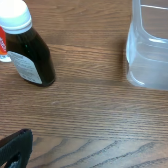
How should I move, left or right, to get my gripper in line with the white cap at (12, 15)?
Left

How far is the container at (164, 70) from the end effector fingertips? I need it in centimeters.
About 14.2 centimeters

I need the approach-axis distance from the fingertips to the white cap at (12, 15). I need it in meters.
About 0.078 meters

